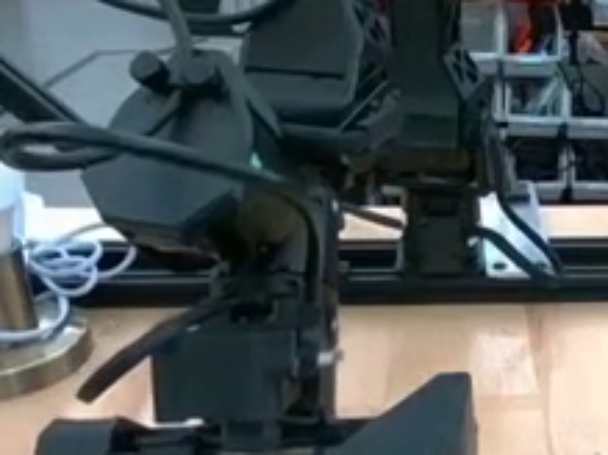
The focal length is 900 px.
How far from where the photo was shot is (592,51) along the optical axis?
220.7cm

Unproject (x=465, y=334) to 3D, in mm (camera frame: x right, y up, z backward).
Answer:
(110, -73, -604)

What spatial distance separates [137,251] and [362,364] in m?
0.21

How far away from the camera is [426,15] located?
1.822 ft

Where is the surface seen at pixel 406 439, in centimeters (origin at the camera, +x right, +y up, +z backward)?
(1.0, -2.0, -8.3)

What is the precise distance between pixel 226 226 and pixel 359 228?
384 millimetres

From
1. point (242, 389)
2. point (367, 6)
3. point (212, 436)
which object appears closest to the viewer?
point (242, 389)

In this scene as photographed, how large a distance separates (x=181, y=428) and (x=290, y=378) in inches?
2.64

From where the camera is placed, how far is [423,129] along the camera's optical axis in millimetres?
577

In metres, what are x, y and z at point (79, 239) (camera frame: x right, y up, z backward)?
(-0.154, -0.010, -0.697)

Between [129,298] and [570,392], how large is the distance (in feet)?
1.05

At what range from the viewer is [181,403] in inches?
14.08

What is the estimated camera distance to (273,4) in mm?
424

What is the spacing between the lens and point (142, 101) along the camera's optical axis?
374mm

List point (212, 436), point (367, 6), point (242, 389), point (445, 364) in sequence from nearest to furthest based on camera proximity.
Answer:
point (242, 389) < point (212, 436) < point (367, 6) < point (445, 364)

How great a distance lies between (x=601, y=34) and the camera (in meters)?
2.19

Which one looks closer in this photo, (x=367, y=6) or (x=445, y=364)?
(x=367, y=6)

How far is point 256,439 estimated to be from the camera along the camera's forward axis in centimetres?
37.4

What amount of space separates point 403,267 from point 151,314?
0.18 m

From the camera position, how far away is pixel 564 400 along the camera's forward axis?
51.9cm

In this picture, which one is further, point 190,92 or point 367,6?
point 367,6

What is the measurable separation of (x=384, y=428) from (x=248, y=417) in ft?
0.89
